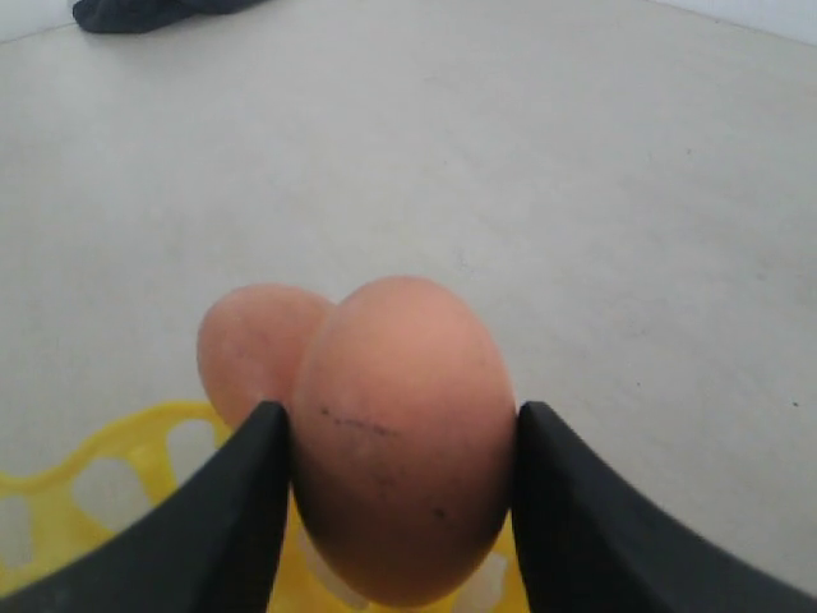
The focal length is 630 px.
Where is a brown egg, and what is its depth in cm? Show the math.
Location: (404, 415)
Edge pixels: (294, 441), (513, 441)
Span in the image = 513 - 294 = 219 px
True span ≈ 3.7 cm
Distance from the camera = focal length × true span / span in the image = 630 × 3.7 / 219 = 10.6 cm
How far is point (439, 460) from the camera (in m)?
0.097
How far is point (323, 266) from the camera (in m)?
0.285
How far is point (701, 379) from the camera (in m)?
0.212
